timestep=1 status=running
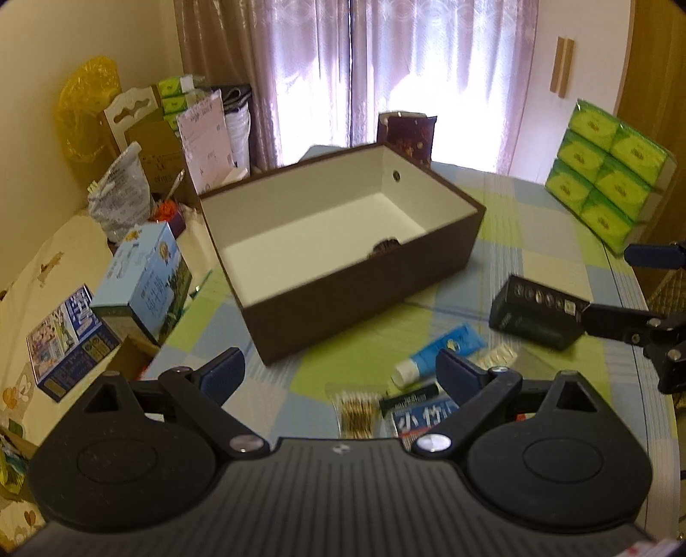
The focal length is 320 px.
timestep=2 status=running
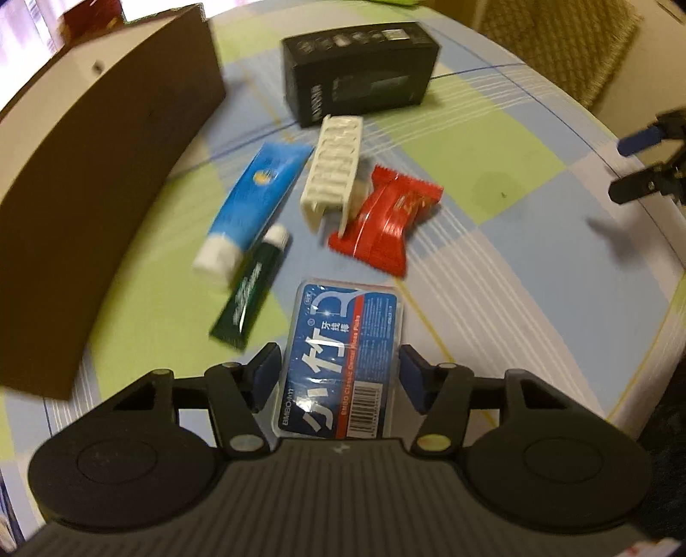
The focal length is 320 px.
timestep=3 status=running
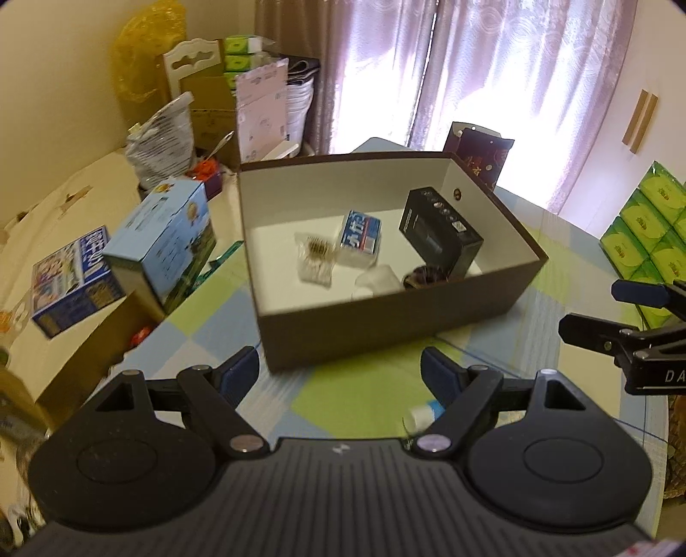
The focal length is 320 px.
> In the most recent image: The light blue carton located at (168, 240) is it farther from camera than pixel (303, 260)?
yes
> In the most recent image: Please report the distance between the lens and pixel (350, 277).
44.0 centimetres
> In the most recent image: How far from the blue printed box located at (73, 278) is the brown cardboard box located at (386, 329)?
77.4 centimetres
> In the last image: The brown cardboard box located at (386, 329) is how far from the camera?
33.1 centimetres
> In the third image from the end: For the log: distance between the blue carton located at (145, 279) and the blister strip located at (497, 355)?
67.5 centimetres
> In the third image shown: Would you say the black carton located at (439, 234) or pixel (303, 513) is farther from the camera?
the black carton located at (439, 234)
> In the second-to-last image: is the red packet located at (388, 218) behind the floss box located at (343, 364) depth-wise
yes
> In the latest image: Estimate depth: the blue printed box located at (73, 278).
59.8 centimetres
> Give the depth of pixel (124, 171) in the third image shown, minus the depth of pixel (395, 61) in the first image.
-16.7 centimetres
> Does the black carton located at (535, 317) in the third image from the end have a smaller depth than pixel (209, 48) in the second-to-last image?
no
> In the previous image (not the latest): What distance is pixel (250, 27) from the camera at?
39.0 centimetres
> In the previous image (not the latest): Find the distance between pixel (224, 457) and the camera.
5.7 centimetres
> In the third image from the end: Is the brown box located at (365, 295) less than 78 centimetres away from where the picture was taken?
yes
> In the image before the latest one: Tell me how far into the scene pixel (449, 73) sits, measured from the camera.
31.2 centimetres
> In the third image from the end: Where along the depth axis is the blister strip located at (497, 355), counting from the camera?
33.0 centimetres
